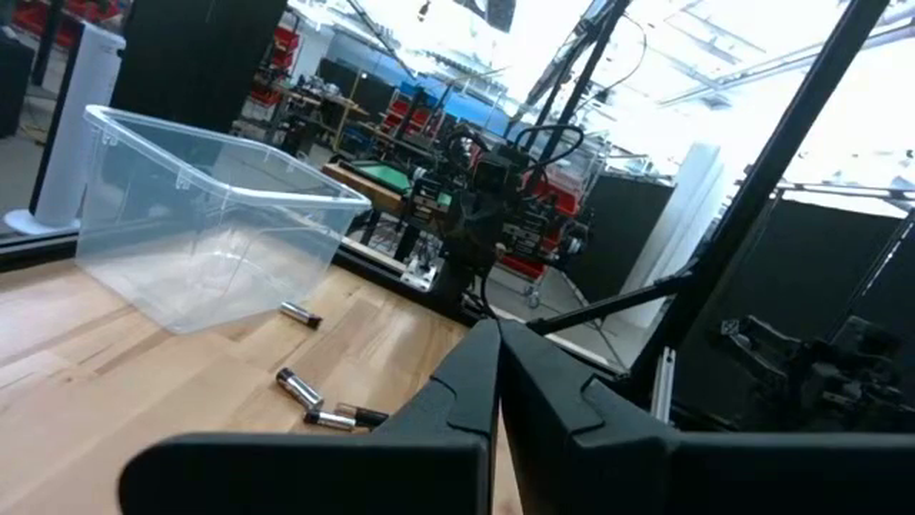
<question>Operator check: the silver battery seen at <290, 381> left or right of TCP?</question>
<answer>Left, no doubt.</answer>
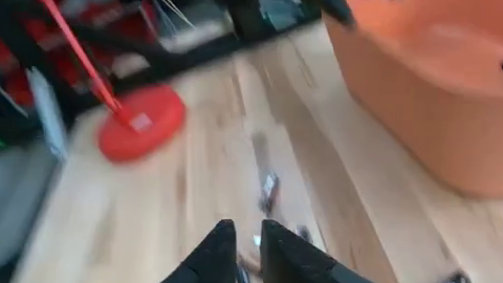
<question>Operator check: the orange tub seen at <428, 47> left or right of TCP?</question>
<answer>Right, no doubt.</answer>
